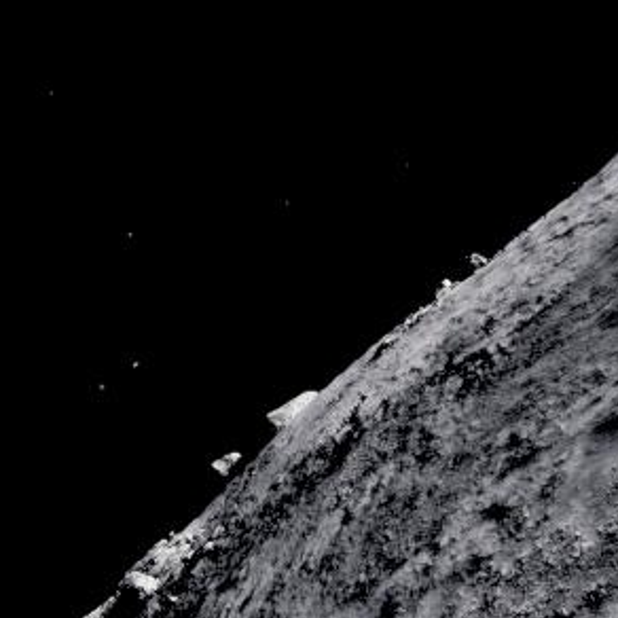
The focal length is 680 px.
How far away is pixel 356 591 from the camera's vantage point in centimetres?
1168

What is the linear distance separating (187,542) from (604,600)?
142ft

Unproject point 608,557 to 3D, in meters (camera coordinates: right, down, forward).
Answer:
(2.31, 1.90, 5.00)

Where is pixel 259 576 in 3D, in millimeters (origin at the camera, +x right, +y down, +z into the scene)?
(-1341, 8036, 21070)

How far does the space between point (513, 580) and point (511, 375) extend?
790 centimetres

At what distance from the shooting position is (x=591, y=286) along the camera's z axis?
13794 millimetres

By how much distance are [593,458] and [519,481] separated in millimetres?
2065

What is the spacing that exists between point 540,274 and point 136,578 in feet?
109

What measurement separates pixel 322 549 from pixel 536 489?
9.40 m

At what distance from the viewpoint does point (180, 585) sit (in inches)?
1526

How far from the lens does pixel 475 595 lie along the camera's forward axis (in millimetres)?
7091

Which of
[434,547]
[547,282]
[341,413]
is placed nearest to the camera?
[434,547]

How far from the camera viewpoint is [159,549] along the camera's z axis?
153 ft

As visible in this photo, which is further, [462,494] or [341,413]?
[341,413]

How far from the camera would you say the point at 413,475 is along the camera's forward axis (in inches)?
572

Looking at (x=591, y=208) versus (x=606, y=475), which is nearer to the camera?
(x=606, y=475)

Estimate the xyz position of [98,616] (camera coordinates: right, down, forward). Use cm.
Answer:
(-1668, 2508, 5900)

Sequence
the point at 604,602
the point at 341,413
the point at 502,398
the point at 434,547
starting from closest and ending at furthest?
the point at 604,602, the point at 434,547, the point at 502,398, the point at 341,413

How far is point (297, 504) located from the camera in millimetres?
26793

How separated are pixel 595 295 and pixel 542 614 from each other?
9.07 meters

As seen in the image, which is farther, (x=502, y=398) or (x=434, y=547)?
(x=502, y=398)

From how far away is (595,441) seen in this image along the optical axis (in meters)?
7.22

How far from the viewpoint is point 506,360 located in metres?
15.2
